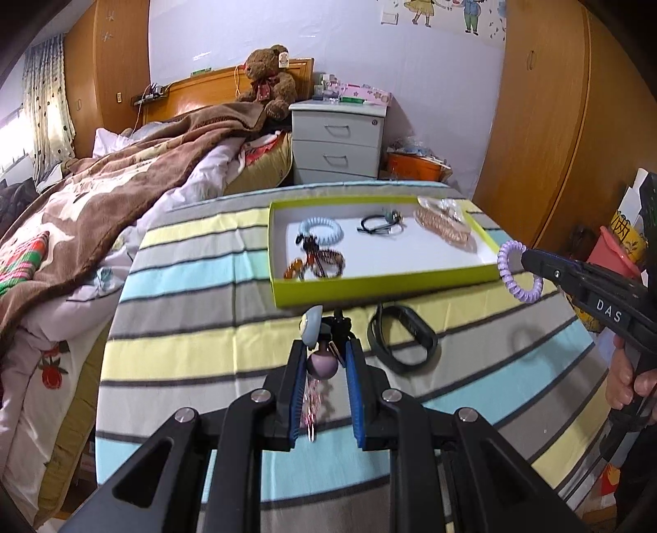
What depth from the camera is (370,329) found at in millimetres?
205

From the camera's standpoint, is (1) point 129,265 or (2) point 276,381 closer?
(2) point 276,381

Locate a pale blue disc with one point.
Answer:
(310, 325)

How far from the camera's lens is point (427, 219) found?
32.3 centimetres

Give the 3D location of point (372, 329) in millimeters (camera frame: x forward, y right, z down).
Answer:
(203, 39, 39)

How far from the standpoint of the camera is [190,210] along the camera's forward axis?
36.0 cm

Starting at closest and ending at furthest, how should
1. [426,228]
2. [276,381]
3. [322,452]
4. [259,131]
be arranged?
[276,381] < [322,452] < [426,228] < [259,131]

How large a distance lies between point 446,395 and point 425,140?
1.452 m

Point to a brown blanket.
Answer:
(102, 213)

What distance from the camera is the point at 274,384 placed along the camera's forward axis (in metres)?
0.084

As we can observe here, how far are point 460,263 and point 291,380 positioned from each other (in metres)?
0.282

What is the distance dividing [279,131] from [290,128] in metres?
0.049

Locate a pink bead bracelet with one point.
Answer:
[310, 403]

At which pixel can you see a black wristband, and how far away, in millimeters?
(405,340), 212 millimeters

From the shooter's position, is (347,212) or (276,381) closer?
(276,381)

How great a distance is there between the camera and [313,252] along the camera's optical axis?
26.1 cm

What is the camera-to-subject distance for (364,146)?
93.1 centimetres

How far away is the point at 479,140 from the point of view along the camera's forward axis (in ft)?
3.569

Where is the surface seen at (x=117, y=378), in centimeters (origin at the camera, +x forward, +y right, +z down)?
(16.2, -19.2, 9.0)

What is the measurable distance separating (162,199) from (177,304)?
1.383ft

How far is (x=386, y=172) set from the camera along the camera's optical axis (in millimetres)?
1156

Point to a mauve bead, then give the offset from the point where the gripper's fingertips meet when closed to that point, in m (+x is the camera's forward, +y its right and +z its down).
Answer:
(322,364), offset (-0.022, -0.001, 0.002)
